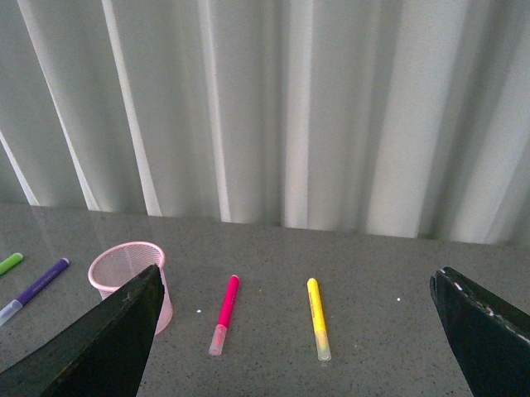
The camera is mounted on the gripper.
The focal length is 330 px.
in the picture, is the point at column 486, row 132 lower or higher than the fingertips In the picture, the point at column 486, row 132 appears higher than the fingertips.
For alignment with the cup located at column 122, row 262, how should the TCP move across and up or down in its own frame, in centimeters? In the gripper's own frame, pointing the fingers straight at the cup located at column 122, row 262 calls for a shift of 20.2 cm to the left and 22.3 cm down.
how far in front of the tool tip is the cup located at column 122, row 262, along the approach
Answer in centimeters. In the gripper's forward direction, the gap from the tips to the cup located at column 122, row 262 measures 26.7 cm.
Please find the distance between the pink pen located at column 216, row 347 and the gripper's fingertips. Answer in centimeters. The gap from the gripper tips to the pink pen located at column 216, row 347 is around 35.9 cm.
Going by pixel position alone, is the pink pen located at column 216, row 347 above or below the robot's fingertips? The pink pen located at column 216, row 347 appears below the robot's fingertips in the shot.
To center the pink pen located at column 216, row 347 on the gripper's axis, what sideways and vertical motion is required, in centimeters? To line the gripper up with the pink pen located at column 216, row 347 in its own frame, it should move 7.0 cm to the left and 29.7 cm down.
